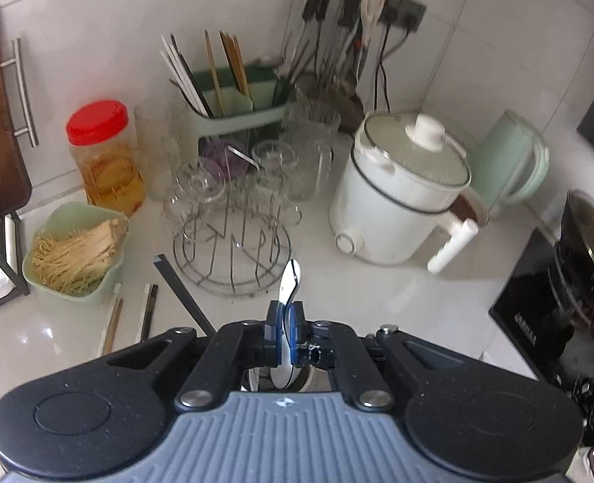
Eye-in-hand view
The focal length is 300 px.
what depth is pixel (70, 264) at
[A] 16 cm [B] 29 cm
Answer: B
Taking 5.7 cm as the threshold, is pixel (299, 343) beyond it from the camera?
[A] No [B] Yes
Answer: B
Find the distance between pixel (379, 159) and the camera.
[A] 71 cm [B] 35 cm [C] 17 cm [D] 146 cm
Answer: B
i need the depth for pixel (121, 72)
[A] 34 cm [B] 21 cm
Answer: A
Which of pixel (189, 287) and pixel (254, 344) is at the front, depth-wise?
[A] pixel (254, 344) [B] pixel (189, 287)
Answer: A
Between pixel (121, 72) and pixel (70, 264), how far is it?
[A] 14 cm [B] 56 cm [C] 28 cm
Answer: C
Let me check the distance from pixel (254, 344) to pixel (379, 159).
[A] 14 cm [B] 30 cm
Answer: B
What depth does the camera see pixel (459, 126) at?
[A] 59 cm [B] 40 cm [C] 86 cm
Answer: C
